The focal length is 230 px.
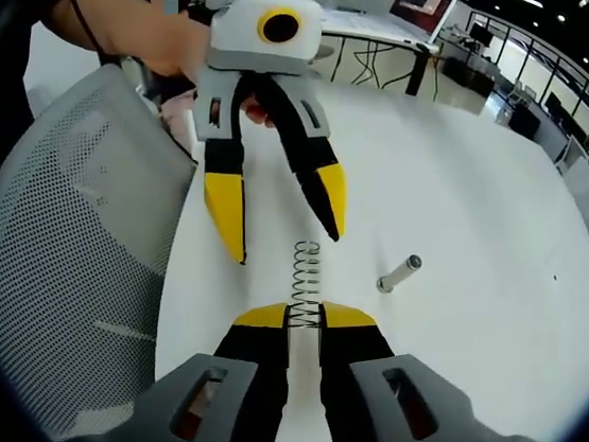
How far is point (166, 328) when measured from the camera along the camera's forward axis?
156 millimetres

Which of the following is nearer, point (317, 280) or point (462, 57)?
point (317, 280)

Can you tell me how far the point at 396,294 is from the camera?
186 mm

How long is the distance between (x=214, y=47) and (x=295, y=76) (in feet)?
0.22

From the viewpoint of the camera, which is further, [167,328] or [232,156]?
[167,328]

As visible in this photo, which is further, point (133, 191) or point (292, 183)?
point (292, 183)

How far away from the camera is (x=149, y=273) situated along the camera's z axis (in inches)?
7.34

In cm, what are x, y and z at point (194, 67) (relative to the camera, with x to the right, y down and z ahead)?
(-8.2, -12.2, 13.7)

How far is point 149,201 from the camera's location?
0.641ft

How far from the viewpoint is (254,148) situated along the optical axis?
280 mm

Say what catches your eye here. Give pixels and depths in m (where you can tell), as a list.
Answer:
- grey mesh chair (65,242)
- spring (308,276): 0.193 m

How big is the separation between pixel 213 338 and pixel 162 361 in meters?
0.06

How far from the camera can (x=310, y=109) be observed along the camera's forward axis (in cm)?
14.7

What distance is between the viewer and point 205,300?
0.17 metres

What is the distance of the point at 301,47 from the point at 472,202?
1.008 feet

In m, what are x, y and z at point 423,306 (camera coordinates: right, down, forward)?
(0.122, 0.084, 0.178)

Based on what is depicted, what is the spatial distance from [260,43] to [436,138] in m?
0.37

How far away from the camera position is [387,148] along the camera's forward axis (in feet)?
0.98
